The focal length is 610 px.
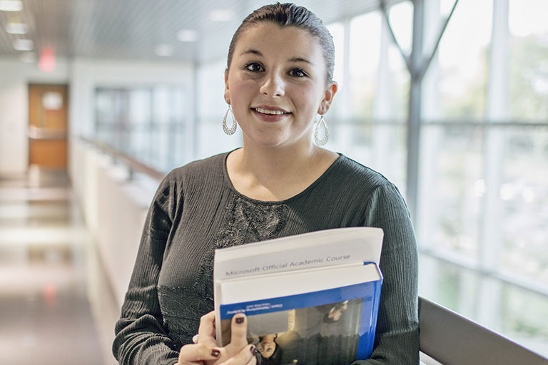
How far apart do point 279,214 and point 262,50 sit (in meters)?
0.37

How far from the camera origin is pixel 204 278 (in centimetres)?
139

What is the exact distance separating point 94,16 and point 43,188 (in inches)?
201

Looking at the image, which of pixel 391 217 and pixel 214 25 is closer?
pixel 391 217

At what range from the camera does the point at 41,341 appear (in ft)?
14.4

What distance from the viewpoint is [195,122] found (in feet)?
65.3

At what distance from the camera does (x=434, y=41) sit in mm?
8250

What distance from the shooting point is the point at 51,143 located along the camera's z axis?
19859 mm

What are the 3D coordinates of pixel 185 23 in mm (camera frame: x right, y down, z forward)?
(-1718, -3083, 11742)

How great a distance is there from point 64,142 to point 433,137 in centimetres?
1466

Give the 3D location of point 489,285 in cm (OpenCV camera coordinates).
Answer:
(277, 132, 779)

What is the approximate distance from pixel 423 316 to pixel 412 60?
26.0 feet

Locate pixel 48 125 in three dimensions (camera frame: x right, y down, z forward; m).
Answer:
(-7.40, -1.88, 19.89)

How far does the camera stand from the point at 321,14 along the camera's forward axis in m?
10.8

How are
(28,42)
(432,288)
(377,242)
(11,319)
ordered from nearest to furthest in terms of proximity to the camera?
(377,242), (11,319), (432,288), (28,42)

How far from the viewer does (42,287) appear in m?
5.77

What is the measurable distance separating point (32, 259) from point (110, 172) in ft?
4.78

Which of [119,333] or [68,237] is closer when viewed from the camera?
[119,333]

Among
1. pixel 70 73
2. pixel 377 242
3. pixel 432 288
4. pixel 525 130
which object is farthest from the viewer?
pixel 70 73

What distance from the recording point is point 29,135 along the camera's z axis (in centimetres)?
1919

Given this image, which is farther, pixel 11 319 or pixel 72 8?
pixel 72 8

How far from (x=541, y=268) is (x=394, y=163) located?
11.4 ft

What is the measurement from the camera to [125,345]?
1.45 m
